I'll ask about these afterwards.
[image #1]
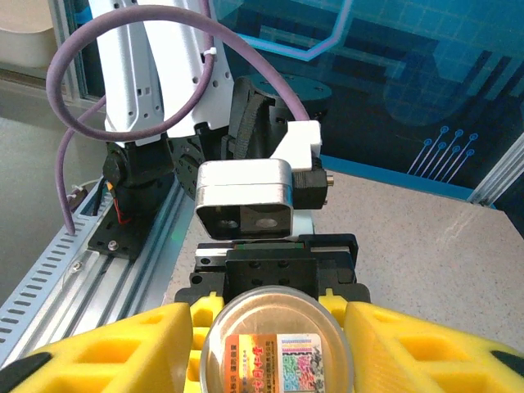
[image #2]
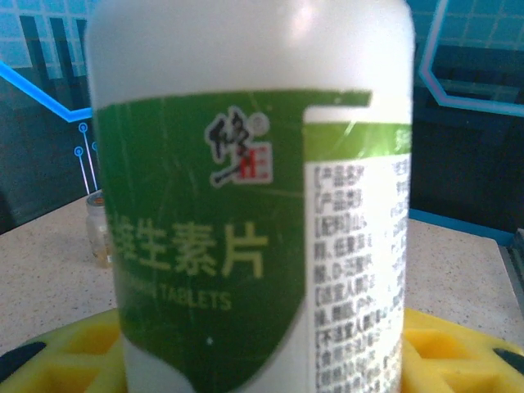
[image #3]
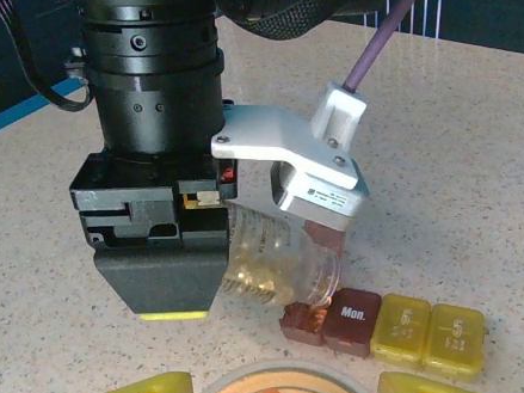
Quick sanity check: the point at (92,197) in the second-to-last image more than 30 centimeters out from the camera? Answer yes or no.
Yes.
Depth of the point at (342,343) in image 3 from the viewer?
Depth: 27 centimeters.
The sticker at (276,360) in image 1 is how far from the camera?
About 8 centimeters.
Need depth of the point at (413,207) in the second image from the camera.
I'd estimate 64 centimeters.
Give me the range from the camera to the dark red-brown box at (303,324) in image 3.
It's roughly 28 centimeters from the lens.
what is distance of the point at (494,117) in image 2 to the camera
I'd say 53 centimeters.
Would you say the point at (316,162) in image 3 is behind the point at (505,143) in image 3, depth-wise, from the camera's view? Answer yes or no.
No.
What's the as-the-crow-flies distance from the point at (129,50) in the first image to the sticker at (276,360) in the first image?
Looks like 35 centimeters.
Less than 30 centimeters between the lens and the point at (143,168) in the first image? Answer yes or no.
No.
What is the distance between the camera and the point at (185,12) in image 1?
About 16 centimeters from the camera.
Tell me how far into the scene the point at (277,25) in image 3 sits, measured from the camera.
Maybe 18 centimeters.
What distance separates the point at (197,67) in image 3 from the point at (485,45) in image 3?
Estimated: 48 centimeters.
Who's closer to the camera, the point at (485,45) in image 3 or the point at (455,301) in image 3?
The closer one is the point at (455,301) in image 3.
